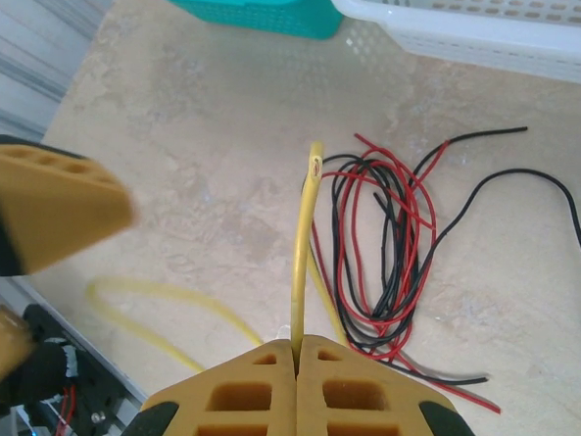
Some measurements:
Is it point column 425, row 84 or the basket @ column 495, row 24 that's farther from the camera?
Point column 425, row 84
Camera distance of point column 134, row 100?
51 cm
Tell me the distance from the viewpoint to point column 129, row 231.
46 cm
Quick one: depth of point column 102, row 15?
64 cm
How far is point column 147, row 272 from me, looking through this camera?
44 cm
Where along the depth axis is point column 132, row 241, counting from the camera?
46 cm
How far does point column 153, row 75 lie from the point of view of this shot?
51 cm
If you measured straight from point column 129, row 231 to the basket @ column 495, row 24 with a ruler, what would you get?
42 cm
